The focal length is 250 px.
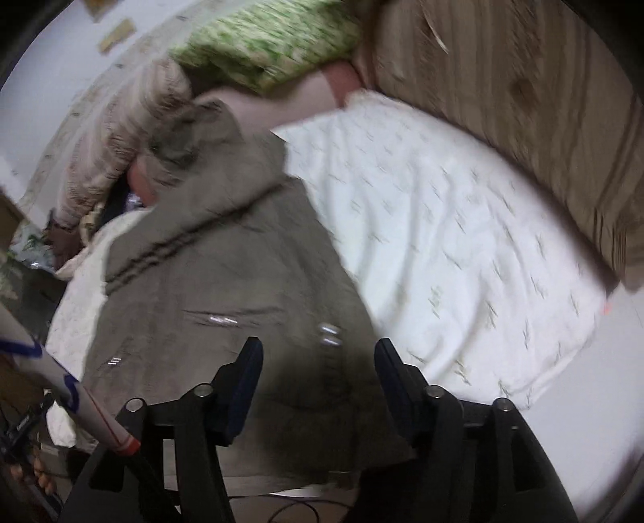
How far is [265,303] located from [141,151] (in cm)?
74.5

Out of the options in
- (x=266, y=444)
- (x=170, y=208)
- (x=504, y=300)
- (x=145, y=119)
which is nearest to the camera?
(x=266, y=444)

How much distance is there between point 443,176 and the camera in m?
0.329

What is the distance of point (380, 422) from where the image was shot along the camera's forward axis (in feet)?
0.543

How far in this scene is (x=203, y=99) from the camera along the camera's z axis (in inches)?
21.95

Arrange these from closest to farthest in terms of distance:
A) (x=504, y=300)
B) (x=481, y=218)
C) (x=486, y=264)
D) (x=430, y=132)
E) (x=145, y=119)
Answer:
(x=504, y=300) → (x=486, y=264) → (x=481, y=218) → (x=430, y=132) → (x=145, y=119)

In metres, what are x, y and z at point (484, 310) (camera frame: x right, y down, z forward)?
(0.167, 0.033, 0.206)

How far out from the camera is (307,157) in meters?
0.463

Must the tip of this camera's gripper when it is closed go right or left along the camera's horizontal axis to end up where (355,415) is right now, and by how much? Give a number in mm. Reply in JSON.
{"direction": "right", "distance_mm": 29}

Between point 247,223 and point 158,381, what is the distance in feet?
0.838

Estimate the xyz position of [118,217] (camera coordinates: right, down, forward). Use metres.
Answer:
(-0.742, -0.224, 0.683)

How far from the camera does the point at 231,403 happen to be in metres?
0.070

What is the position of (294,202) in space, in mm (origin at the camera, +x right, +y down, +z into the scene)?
(-33, -104, 332)

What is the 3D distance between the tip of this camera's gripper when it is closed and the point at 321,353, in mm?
82

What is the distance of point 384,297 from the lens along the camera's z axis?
0.827ft

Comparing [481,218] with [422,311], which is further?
[481,218]

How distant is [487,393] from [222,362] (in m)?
0.264

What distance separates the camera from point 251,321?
260 mm

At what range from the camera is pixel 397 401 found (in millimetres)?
80

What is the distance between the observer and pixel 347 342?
20.0 cm

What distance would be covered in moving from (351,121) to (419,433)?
631mm

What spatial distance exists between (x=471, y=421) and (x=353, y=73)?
79.9cm

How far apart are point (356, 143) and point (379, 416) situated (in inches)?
18.64

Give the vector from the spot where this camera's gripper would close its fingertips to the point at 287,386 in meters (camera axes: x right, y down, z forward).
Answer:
(-0.028, 0.058, 0.071)

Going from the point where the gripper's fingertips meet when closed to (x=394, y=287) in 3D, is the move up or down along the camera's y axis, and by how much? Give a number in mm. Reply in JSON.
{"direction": "up", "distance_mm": 26}

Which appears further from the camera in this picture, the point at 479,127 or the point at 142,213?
the point at 142,213
